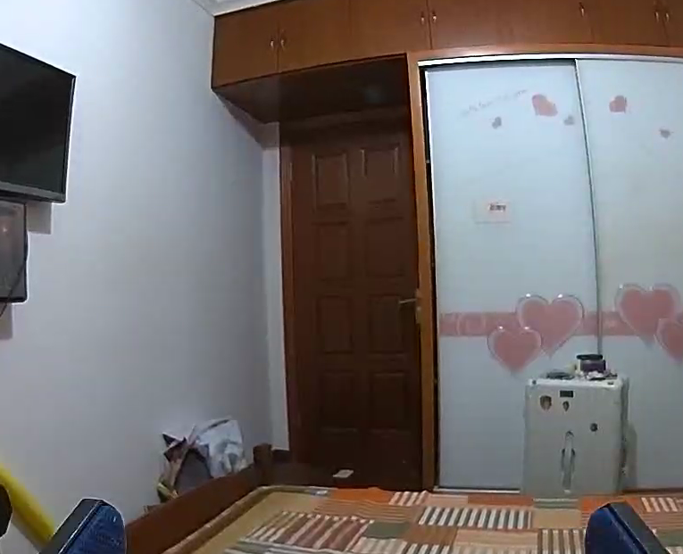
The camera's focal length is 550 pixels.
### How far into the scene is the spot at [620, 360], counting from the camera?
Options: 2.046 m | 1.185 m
2.046 m

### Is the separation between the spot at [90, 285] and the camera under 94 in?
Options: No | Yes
Yes

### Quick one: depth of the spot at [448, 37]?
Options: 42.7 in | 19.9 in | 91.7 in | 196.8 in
91.7 in

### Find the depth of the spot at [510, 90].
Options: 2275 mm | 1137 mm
2275 mm

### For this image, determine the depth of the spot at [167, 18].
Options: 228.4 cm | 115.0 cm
228.4 cm

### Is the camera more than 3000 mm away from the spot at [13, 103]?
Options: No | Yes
No

